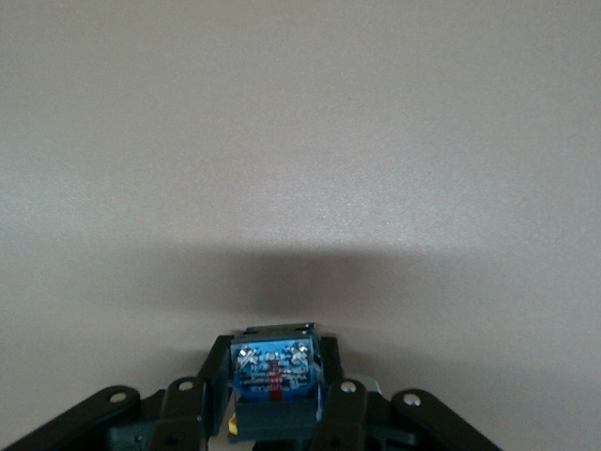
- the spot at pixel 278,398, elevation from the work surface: 28 millimeters.
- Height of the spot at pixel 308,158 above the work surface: 0 millimeters.
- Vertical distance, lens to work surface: 170 millimeters.
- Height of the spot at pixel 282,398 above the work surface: 28 millimeters.
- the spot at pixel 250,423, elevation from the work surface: 30 millimeters.
